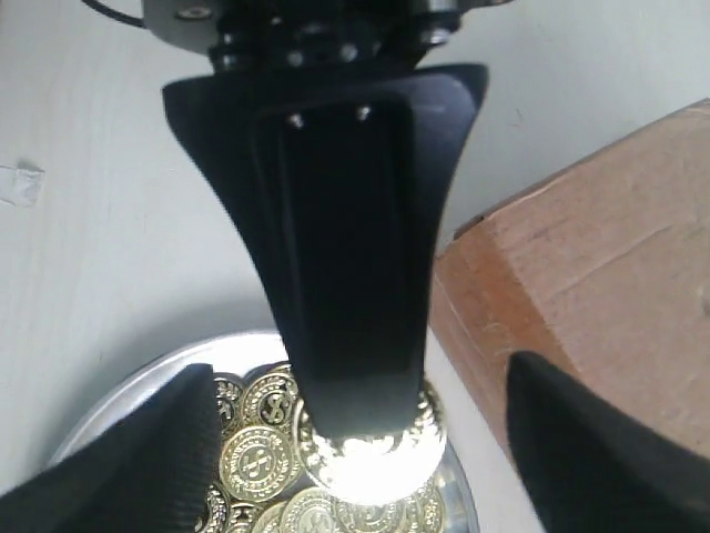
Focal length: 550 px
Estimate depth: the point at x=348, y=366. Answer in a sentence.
From the viewpoint of this photo, the point at x=348, y=366 is 0.105 m away.
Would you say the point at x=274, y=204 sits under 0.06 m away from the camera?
No
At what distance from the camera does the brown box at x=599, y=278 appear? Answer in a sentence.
The camera is separated from the brown box at x=599, y=278 by 0.206 m.
